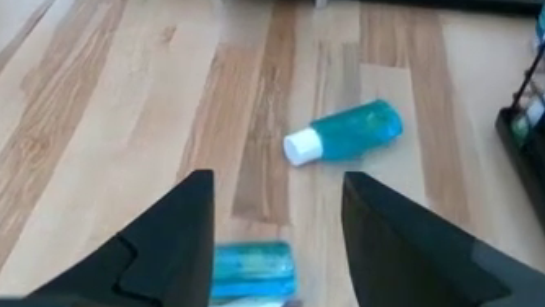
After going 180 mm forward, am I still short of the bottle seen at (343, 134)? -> Yep.
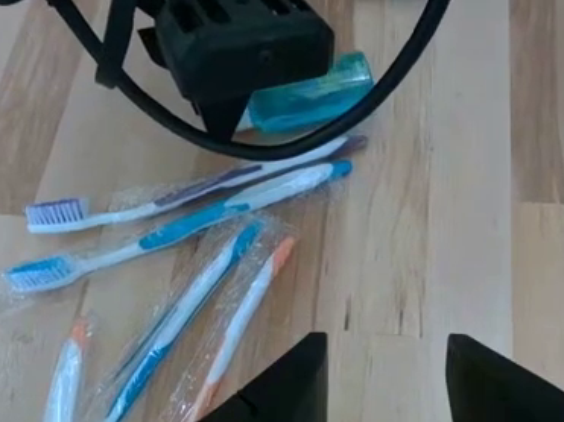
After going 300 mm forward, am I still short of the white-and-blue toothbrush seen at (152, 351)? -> Nope.
